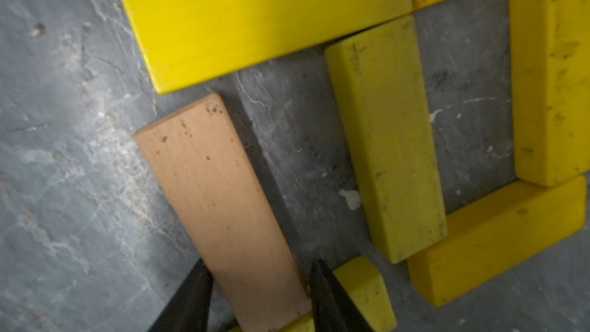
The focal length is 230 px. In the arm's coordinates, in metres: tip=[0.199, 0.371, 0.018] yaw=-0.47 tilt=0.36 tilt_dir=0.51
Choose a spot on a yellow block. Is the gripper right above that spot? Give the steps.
Yellow block: at (373, 61)
Going straight down, the gripper lands at: (266, 270)
Offset right in the image ~ 0.032 m
Offset up in the image ~ 0.076 m
Image right, in the arm's axes = (cos(yaw), sin(yaw)) = (cos(-0.47), sin(-0.47)) = (0.892, -0.453)
Image up, in the arm's axes = (-sin(yaw), cos(yaw)) = (0.453, 0.892)
Move = offset right * image right + offset up * image up = 0.032 * (0.892, -0.453) + 0.076 * (0.453, 0.892) = (0.063, 0.053) m
Goal = tip + move = (0.199, 0.371) + (0.063, 0.053) = (0.262, 0.424) m
Distance to move = sqrt(0.063**2 + 0.053**2) = 0.082 m
Lined up (within 0.02 m)? 0.082 >= 0.02, so no
